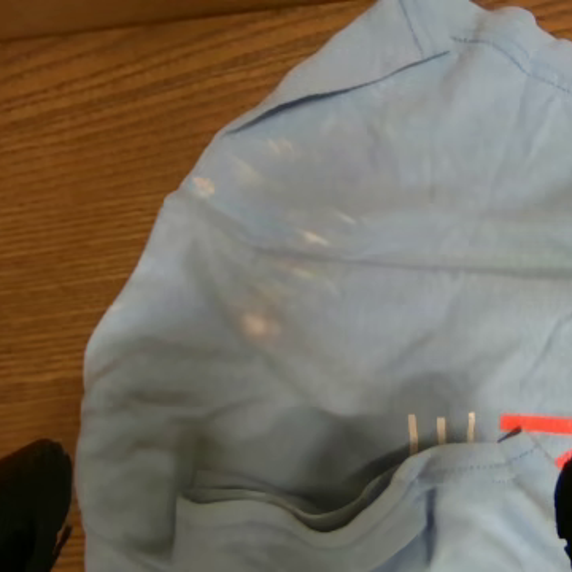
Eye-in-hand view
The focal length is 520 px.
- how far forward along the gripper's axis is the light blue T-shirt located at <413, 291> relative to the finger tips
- 0.141 meters along the approach axis.
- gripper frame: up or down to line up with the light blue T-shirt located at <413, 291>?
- It's down in the gripper's frame.
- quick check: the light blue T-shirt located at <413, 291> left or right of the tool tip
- Going by the photo, right.
